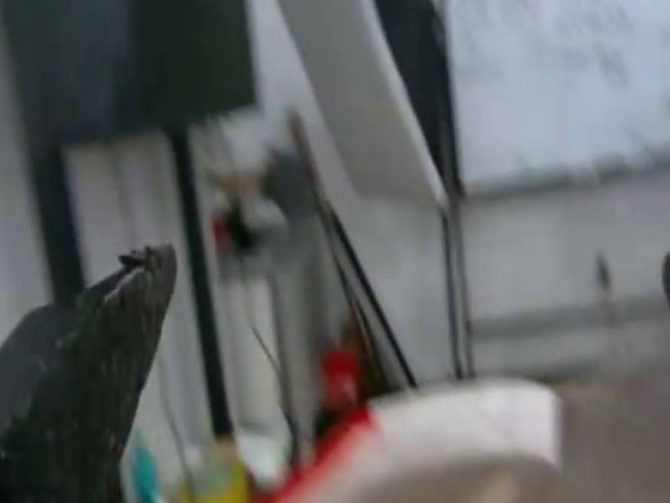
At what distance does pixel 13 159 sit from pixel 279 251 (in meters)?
1.135

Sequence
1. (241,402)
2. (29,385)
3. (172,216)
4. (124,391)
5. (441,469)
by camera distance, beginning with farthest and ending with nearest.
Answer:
1. (241,402)
2. (172,216)
3. (441,469)
4. (124,391)
5. (29,385)

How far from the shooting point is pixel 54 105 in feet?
2.578

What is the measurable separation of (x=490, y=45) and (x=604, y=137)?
0.597 meters

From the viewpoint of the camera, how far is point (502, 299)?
9.426 ft

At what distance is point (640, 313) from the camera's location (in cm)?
275.0

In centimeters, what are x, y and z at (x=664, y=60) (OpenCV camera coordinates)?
(143.9, -62.5, 245.9)

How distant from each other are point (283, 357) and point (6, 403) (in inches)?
74.57

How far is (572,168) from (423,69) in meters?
1.237

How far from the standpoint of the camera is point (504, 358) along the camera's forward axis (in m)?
2.909

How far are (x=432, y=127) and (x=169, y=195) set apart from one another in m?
0.732

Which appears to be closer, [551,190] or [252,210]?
[252,210]

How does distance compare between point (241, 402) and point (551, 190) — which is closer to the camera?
point (241, 402)

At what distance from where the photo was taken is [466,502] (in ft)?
0.967

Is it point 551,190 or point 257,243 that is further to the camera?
point 551,190

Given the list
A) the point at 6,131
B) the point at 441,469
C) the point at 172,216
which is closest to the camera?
the point at 441,469

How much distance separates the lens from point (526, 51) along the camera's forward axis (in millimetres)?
2524

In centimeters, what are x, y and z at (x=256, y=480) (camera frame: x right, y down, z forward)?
(-15.1, 33.5, 113.6)

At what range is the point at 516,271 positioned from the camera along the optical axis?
2.843 meters

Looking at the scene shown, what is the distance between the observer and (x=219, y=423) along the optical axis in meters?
1.453

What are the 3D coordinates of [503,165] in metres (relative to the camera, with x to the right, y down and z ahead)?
(0.768, -0.293, 2.607)

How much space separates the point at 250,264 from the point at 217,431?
47.3 centimetres

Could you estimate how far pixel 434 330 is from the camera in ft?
9.541
